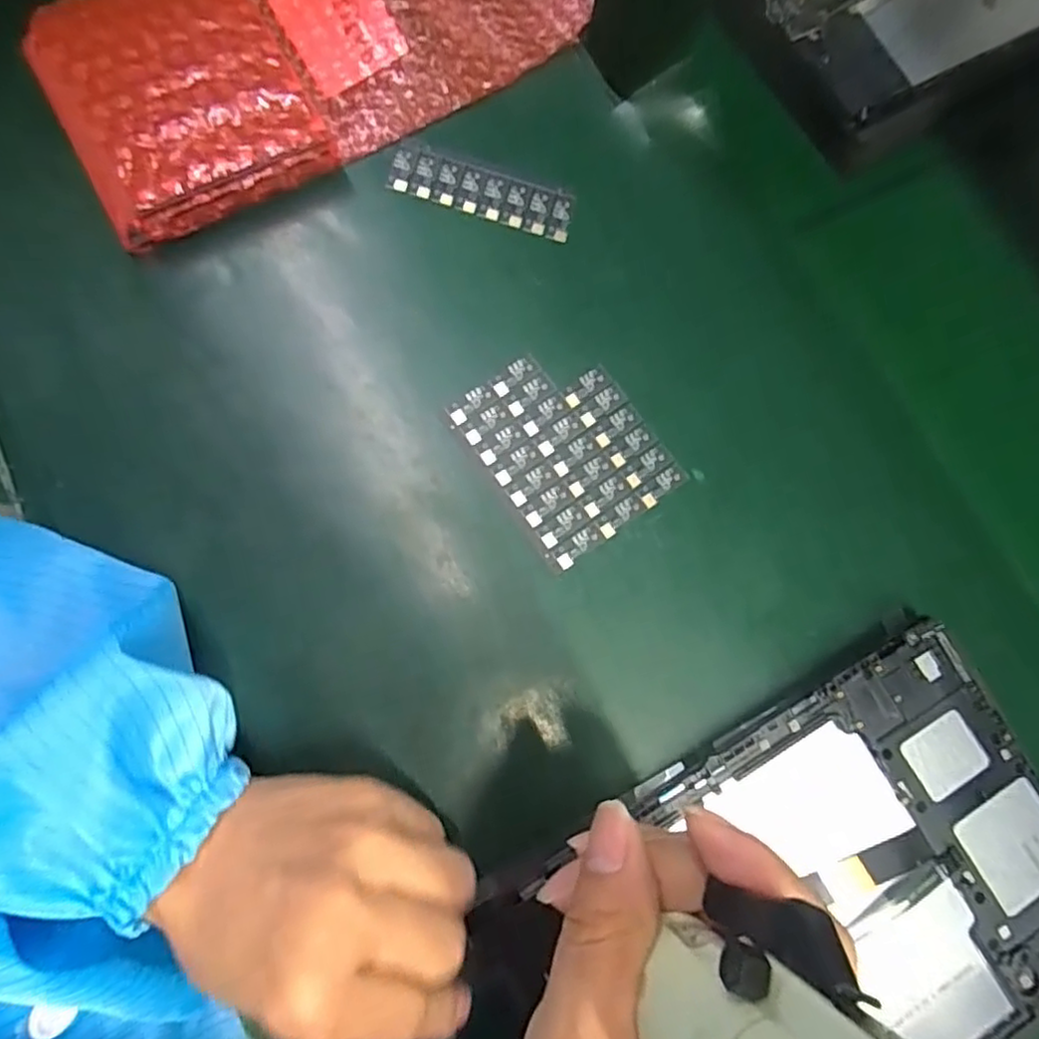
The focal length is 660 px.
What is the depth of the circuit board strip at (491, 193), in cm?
33.2
